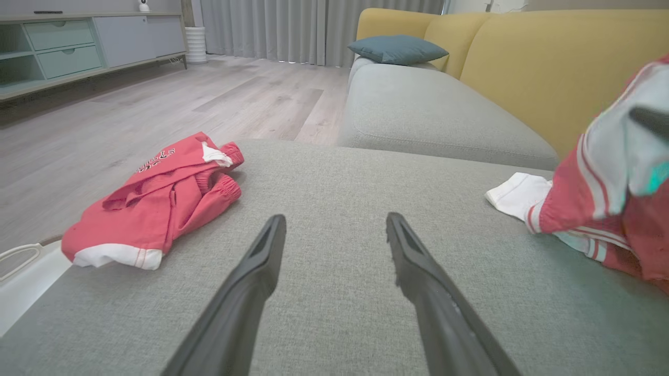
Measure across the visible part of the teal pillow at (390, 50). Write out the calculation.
Real size: about 59.8 cm
Edges: (352, 50), (445, 50)
Size in pixels = 445 - 352 = 93 px
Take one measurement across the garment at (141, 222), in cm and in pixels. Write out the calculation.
Real size: about 19.7 cm
Edges: (87, 265), (237, 147)
Size in pixels = sqrt((237 - 87)^2 + (265 - 147)^2) = 191 px
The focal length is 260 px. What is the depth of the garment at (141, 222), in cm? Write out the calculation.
Distance = focal length * real size / size in pixels = 260 * 19.7 / 191 = 26.8 cm
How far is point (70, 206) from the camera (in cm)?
80.3
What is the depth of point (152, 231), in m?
0.230
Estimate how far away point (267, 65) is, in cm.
311.4
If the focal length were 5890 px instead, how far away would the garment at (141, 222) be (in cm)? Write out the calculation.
Distance = focal length * real size / size in pixels = 5890 * 19.7 / 191 = 607.5 cm
